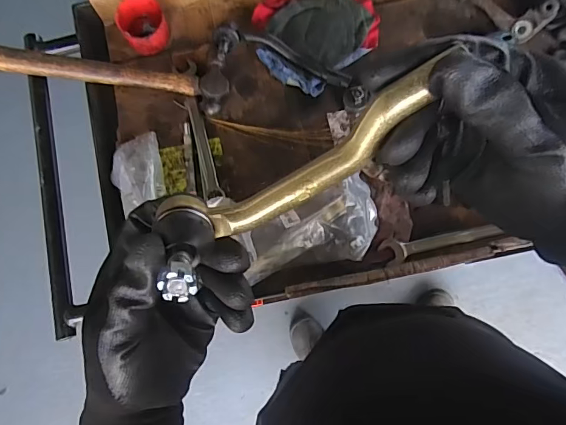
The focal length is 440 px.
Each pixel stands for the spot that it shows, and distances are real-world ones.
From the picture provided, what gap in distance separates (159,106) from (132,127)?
0.05 metres

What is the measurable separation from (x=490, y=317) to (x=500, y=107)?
4.265 ft

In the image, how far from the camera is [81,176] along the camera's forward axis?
65.7cm

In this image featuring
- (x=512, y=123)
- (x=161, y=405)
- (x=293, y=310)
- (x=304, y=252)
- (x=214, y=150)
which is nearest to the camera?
(x=512, y=123)

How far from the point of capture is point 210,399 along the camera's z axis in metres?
1.30

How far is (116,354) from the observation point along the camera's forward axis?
8.96 inches

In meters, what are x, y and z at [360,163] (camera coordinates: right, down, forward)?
(0.042, -0.027, 0.242)

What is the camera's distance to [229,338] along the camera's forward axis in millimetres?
1340

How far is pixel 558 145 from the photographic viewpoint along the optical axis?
207mm

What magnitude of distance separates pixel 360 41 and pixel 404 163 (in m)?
0.47

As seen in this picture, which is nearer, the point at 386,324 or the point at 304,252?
the point at 386,324

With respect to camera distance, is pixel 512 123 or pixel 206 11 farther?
pixel 206 11

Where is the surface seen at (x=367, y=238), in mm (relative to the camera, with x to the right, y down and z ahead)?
(104, 33, 549)

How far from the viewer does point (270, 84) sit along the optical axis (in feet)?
2.09

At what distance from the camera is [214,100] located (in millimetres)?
616

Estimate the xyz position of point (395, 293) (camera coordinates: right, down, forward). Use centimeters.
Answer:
(35.0, 25.6, 138.1)

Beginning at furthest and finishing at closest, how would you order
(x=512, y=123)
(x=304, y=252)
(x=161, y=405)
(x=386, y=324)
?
(x=304, y=252)
(x=386, y=324)
(x=161, y=405)
(x=512, y=123)

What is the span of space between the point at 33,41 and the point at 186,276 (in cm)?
65.6

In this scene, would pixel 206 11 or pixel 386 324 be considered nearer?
pixel 386 324

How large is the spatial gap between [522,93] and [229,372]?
127.8 cm

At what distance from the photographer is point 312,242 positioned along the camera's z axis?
54.9 centimetres

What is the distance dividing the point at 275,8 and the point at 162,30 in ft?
0.55

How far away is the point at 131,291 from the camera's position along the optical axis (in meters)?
0.23
